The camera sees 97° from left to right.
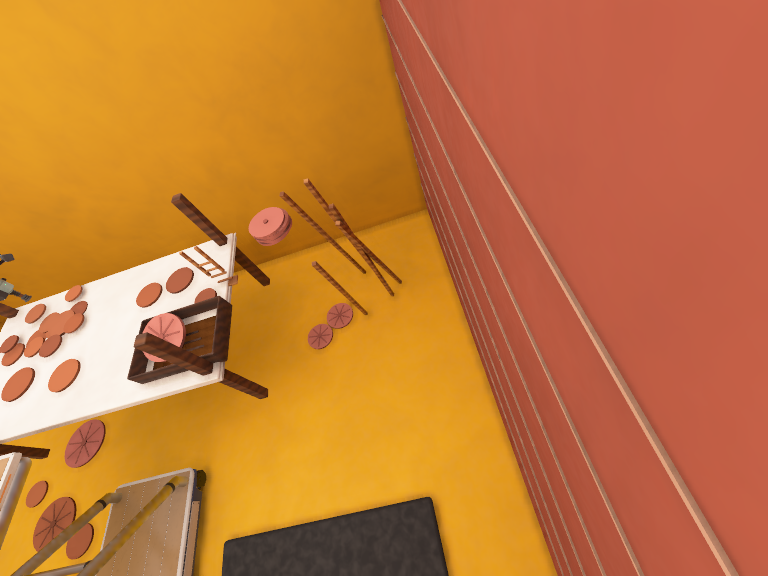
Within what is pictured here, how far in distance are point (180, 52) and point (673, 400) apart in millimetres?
2028

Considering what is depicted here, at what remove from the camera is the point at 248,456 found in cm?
194.9

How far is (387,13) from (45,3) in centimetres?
132.2

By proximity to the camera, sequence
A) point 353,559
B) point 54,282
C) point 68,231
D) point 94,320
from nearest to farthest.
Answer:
1. point 353,559
2. point 94,320
3. point 68,231
4. point 54,282

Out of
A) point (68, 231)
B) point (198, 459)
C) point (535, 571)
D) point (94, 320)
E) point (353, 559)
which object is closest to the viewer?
point (535, 571)

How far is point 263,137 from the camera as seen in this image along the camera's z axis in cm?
188.4

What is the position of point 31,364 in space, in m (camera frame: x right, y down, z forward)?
(-1.750, 0.380, 1.675)

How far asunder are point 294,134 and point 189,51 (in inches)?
22.44

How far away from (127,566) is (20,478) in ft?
2.918

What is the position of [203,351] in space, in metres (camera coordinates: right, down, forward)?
(-0.760, 0.267, 1.421)

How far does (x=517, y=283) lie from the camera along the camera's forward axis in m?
0.615

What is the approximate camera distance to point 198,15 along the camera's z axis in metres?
1.411

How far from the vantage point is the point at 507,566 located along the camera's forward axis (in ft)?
4.637

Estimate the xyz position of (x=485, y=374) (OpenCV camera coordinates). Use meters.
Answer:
(0.550, 0.469, 1.829)

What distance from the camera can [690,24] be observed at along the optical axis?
16.1 centimetres

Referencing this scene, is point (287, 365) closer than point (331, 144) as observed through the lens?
No

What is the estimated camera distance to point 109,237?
2259 mm

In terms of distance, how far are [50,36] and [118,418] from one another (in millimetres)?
2203

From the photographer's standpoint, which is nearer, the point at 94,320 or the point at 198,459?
the point at 94,320

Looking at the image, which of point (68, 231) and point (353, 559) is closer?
point (353, 559)

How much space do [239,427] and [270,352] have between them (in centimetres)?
48.3

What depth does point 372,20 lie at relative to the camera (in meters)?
1.530

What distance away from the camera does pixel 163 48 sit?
1.481 m
